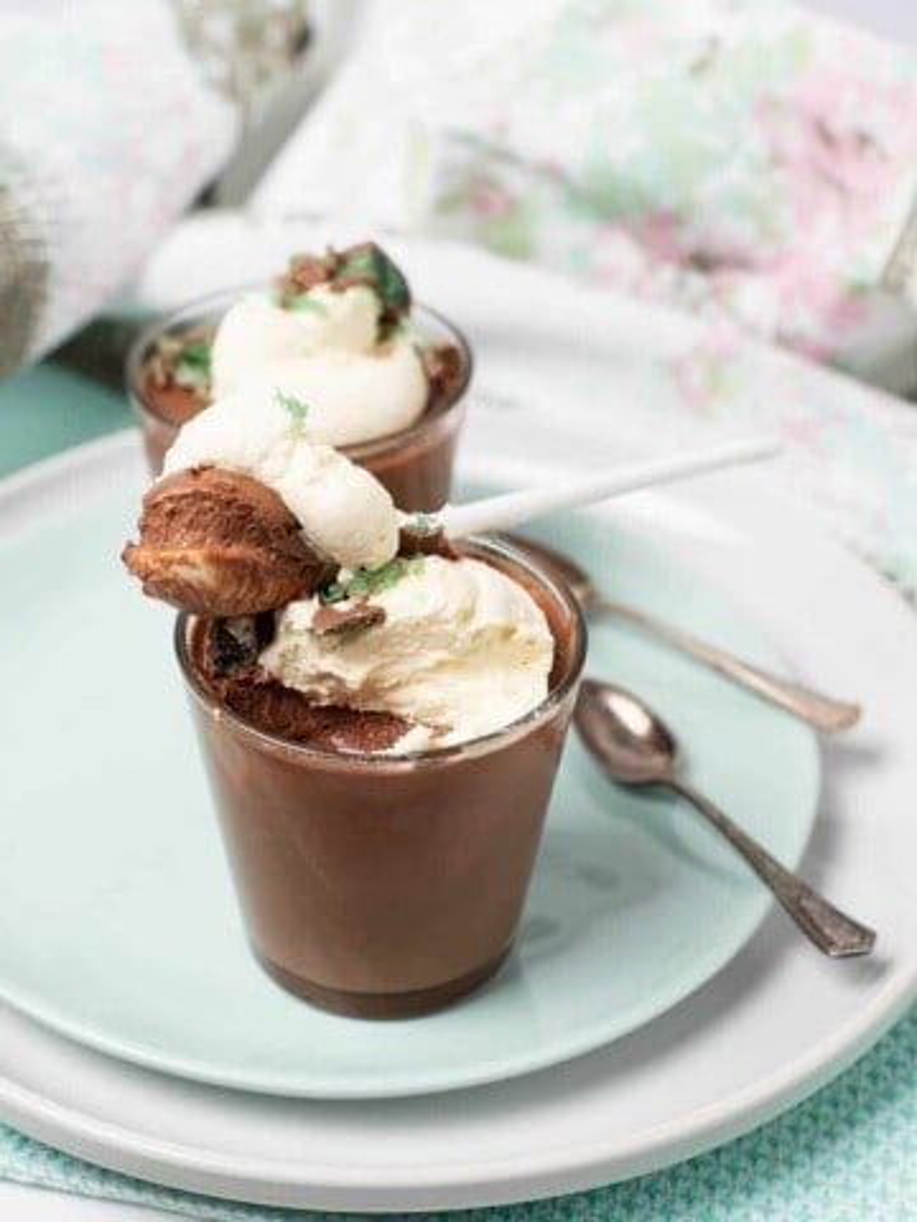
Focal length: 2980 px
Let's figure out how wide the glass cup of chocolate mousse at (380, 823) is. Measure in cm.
7.5 centimeters wide.
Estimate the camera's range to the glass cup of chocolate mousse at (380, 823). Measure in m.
0.527 meters, roughly.
